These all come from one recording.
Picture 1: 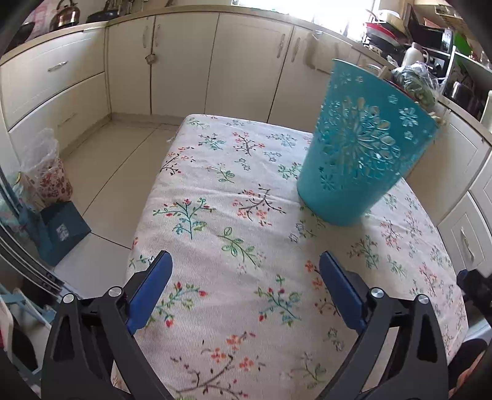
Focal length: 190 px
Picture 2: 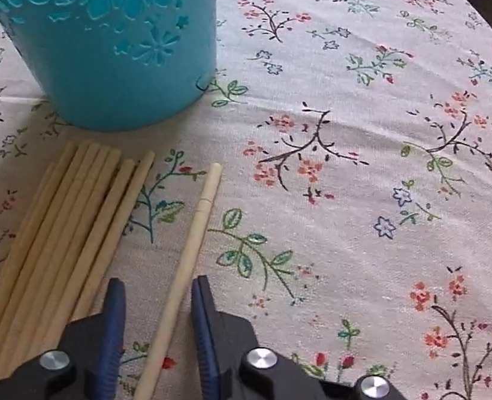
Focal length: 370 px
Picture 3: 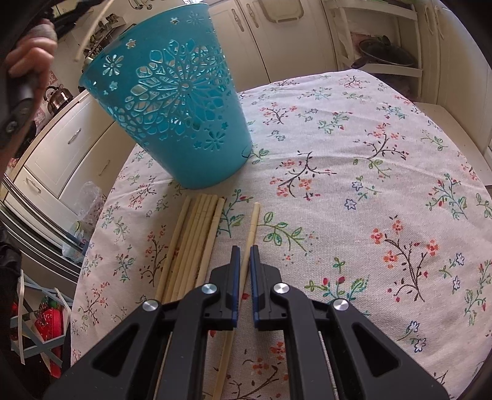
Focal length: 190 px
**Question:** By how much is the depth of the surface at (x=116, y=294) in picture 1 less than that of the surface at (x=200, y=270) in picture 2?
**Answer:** 2.8 inches

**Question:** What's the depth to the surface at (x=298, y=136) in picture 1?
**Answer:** Around 13.0 inches

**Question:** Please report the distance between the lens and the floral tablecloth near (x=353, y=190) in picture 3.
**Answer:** Around 5.0 inches

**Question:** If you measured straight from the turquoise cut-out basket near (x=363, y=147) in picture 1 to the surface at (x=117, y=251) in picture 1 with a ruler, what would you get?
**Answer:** Around 27.2 inches

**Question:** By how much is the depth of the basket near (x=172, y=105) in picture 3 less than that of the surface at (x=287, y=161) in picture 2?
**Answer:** 2.0 inches

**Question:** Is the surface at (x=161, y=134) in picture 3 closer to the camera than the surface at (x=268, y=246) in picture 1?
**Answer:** Yes

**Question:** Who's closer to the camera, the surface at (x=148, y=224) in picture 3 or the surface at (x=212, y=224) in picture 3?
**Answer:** The surface at (x=212, y=224) in picture 3

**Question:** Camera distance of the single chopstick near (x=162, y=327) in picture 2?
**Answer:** Around 4.8 inches

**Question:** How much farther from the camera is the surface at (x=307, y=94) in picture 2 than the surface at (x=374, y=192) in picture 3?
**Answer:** 2.6 inches

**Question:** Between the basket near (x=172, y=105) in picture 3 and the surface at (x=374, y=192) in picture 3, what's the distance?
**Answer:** Around 6.3 inches

